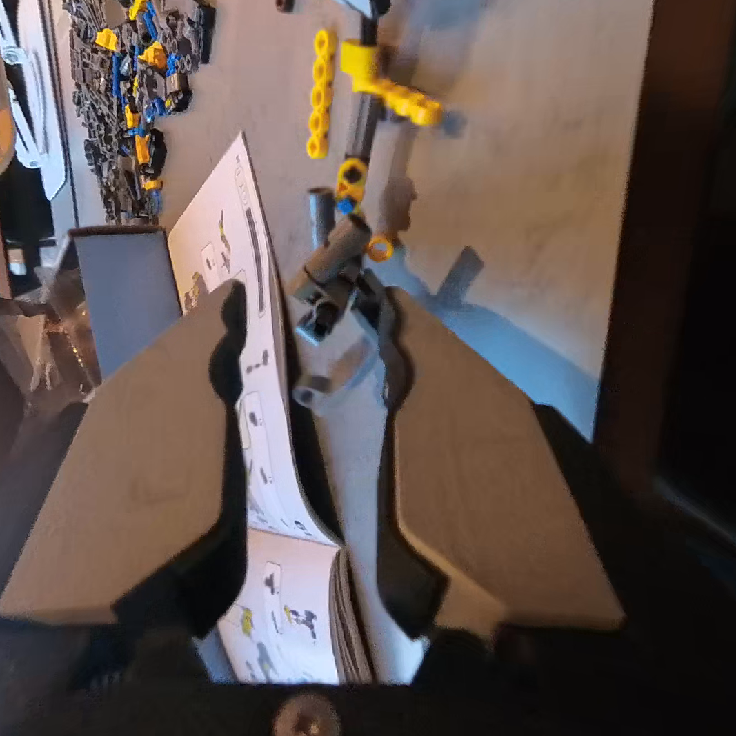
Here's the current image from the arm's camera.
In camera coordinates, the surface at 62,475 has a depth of 0.076 meters.
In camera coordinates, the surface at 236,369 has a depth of 0.104 meters.
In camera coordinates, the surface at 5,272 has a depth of 1.590 meters.
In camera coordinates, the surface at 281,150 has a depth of 0.214 meters.
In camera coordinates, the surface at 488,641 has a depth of 0.067 meters.
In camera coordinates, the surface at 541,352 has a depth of 0.139 meters.
